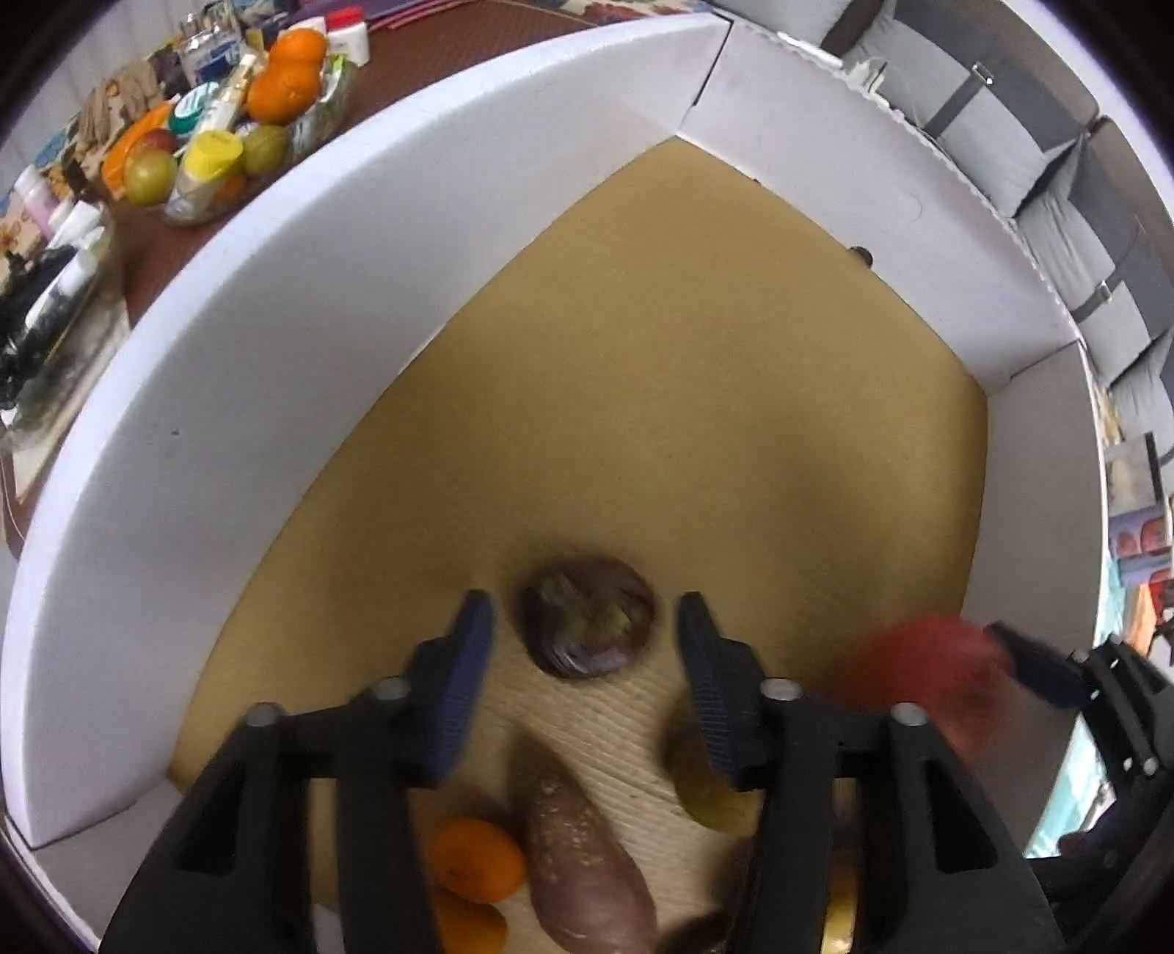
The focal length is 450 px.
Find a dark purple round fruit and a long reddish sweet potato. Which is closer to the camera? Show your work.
Dark purple round fruit: pixel (588, 624), depth ≈ 13.0 cm
Long reddish sweet potato: pixel (580, 859), depth ≈ 10.1 cm
Depths: 10.1 < 13.0
Closer to the camera: long reddish sweet potato
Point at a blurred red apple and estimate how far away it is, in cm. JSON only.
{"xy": [925, 676], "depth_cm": 10.5}
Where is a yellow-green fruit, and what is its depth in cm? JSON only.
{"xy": [705, 793], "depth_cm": 11.4}
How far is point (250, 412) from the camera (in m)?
0.090
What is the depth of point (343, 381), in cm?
12.4
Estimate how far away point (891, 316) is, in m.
0.220
